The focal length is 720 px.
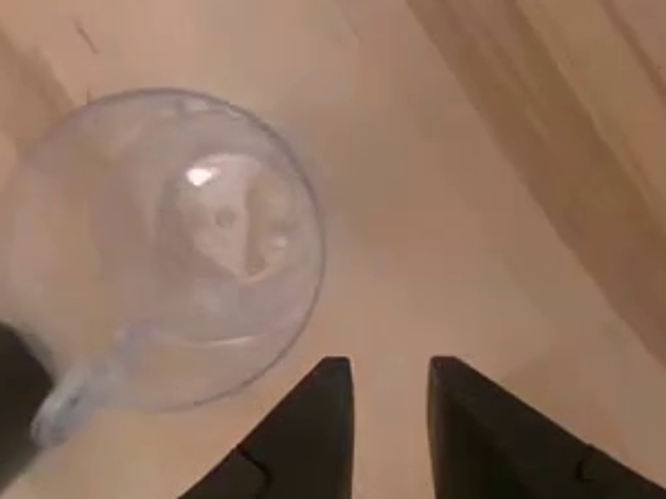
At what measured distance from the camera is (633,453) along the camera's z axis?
0.769 ft

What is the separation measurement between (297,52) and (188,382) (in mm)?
113

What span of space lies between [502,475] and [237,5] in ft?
0.611

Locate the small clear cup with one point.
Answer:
(161,252)

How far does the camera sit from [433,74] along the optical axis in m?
0.223

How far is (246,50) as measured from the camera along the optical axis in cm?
22.6

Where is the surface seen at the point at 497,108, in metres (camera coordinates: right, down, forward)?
(0.051, -0.043, 0.223)

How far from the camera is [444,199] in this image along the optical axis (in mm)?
228

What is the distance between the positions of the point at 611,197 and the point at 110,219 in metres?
0.159

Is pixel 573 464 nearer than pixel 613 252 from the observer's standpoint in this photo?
Yes

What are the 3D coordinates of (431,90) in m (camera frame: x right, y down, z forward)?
(0.030, -0.049, 0.224)

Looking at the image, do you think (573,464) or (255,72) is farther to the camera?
(255,72)

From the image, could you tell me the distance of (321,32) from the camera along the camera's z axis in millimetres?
224

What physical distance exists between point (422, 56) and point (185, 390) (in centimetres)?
13.2

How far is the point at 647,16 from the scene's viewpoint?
8.53 inches

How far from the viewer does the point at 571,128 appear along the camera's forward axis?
22.2 centimetres

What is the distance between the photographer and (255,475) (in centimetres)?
6.8
